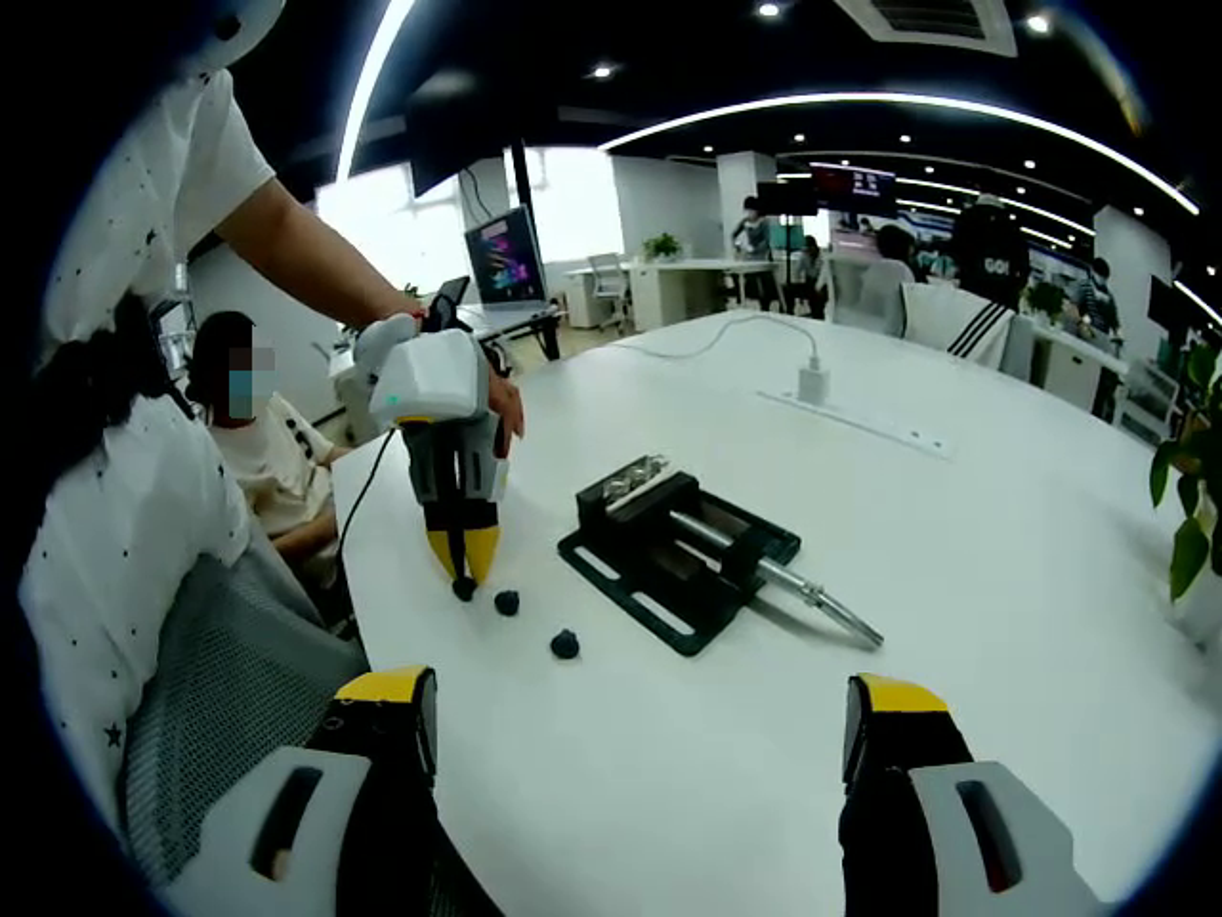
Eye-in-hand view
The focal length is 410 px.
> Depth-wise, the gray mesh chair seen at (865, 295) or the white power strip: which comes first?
The white power strip
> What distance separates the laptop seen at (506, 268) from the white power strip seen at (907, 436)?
~0.886 meters
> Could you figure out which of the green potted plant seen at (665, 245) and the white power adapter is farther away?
The green potted plant
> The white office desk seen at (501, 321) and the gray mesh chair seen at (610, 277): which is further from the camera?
The gray mesh chair
